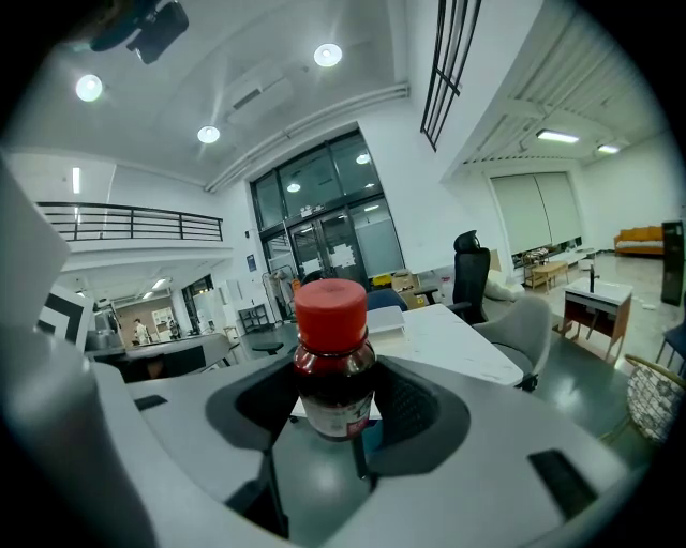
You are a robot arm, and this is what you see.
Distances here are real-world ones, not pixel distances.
What's the spatial distance between pixel (366,181) and pixel (240,209)? -> 3.51 m
Range to pixel (384,226)? -> 3.43 m
Depth reading at pixel (210,320)? -> 4.66 m
Tell me how far into the scene pixel (255,150) sits, measured from the camera. -> 3.23 m
Is the camera more than 5 m away from pixel (315,257)? -> No
What is the true 3D distance from pixel (384,226) to pixel (210,320)? -> 6.17 m
camera to pixel (234,154) distance pls -> 3.53 m
Say which is nearer to the lens: pixel (366,181) or pixel (240,209). -> Pixel (366,181)
